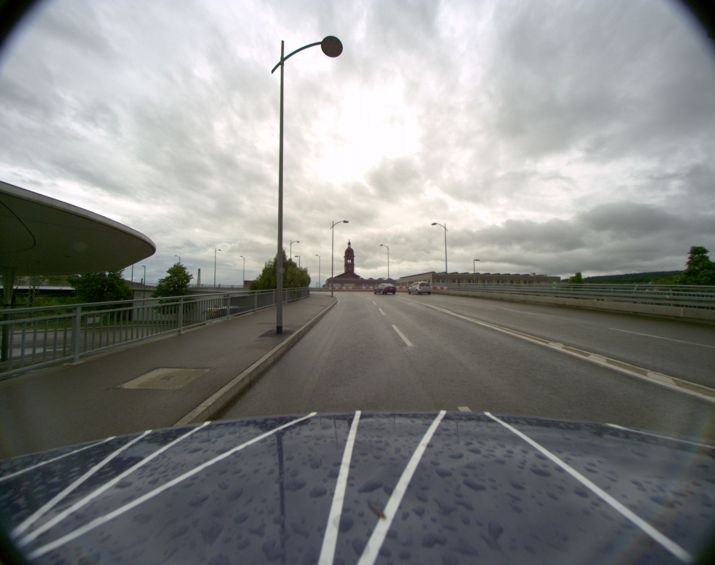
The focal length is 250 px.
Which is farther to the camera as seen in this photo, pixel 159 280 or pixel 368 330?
pixel 159 280

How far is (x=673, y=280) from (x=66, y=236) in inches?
1013

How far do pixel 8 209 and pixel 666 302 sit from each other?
2201 centimetres

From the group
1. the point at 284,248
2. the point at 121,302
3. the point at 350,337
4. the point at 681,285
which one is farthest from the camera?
the point at 121,302

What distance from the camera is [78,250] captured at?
38.6 ft

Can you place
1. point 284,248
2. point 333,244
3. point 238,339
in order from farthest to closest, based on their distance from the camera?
point 333,244 > point 284,248 > point 238,339

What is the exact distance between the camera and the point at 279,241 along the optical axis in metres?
7.04

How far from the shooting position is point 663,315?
365 inches

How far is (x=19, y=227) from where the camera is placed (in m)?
8.54

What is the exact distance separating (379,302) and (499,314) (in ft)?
31.9

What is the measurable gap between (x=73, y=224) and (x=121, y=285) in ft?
148

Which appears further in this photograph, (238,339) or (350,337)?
(350,337)

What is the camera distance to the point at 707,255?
10.7 meters

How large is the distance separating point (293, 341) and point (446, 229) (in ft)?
93.6

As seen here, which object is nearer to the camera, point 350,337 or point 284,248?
point 350,337

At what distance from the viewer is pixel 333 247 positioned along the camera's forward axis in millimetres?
27881

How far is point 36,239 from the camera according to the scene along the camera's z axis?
9595 millimetres

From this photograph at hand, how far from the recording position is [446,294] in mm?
29146

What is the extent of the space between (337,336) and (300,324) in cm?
209

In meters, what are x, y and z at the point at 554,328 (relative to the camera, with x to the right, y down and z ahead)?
(6.51, 1.45, 8.38)

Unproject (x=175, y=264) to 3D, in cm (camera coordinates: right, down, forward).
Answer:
(-3345, -381, 4581)

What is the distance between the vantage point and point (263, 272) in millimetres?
18857

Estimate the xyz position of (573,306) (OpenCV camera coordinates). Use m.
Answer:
(11.21, 1.12, 13.12)
